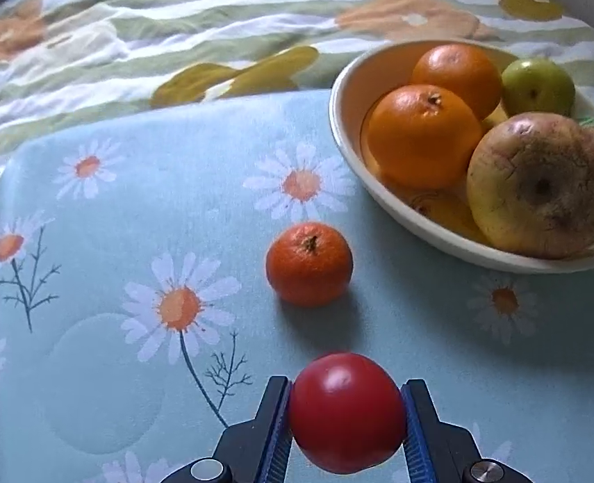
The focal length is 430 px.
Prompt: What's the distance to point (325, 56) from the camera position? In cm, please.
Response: 59 cm.

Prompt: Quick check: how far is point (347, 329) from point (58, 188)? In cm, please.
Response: 21 cm.

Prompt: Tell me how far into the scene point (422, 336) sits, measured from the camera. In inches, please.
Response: 7 in.

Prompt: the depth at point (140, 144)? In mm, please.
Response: 271 mm.

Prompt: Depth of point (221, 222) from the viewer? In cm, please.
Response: 23 cm.

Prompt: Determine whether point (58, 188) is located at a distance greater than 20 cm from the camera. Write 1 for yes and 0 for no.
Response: 1

